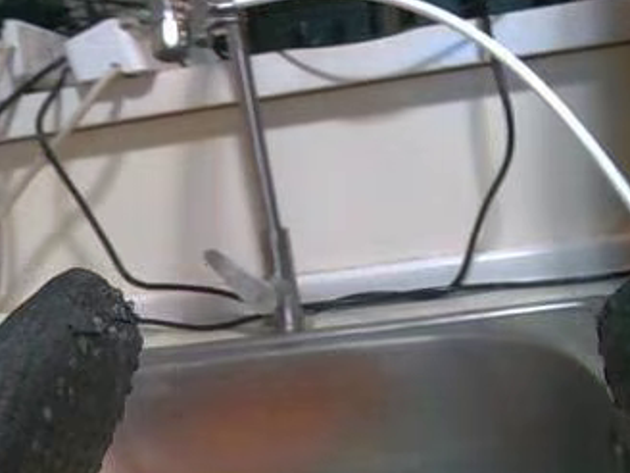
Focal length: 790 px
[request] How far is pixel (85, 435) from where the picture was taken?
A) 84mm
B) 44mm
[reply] A
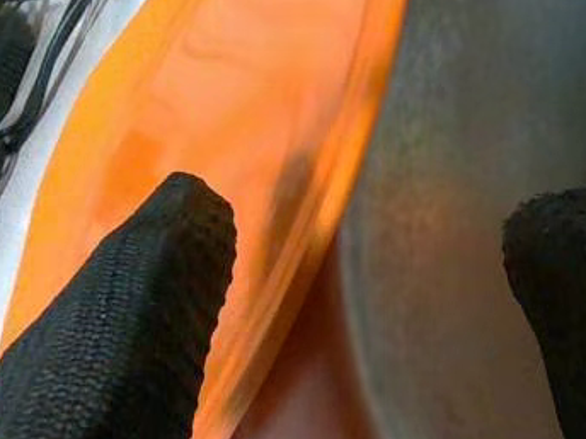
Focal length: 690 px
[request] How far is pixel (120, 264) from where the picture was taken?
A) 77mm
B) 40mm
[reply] A
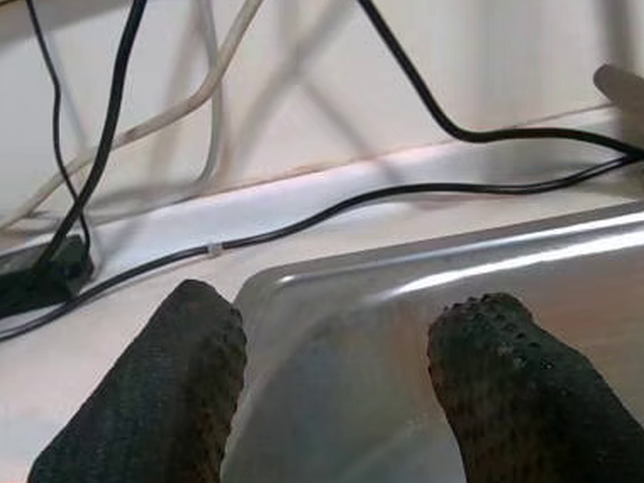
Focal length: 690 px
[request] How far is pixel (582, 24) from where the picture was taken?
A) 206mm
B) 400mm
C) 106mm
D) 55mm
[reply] B
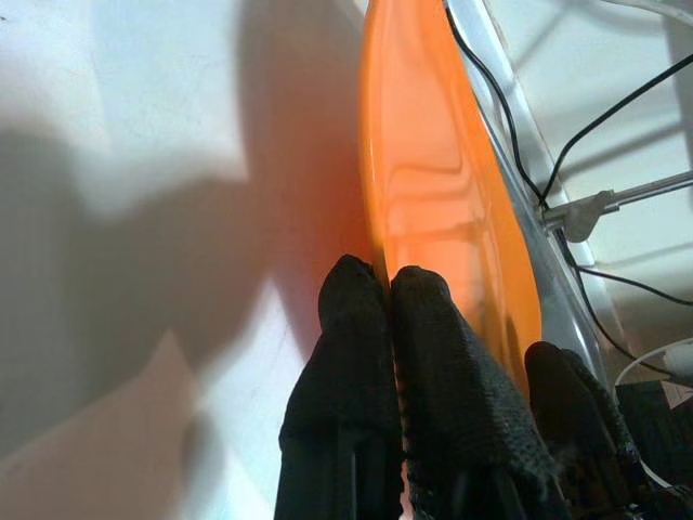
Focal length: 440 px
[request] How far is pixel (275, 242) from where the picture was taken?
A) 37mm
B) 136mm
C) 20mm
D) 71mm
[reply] B
